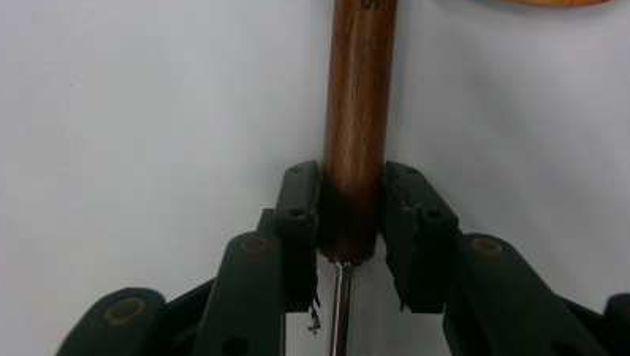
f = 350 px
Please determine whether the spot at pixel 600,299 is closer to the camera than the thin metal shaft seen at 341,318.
no
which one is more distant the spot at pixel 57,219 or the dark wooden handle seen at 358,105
The spot at pixel 57,219 lies farther out.
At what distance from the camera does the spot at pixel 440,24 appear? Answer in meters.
It's roughly 0.106m from the lens.
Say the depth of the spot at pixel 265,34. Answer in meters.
Close to 0.107m.
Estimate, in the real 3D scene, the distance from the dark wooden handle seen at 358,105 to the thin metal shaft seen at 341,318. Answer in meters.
Straight line: 0.056m.
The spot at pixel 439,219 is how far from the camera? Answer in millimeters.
About 71mm from the camera.
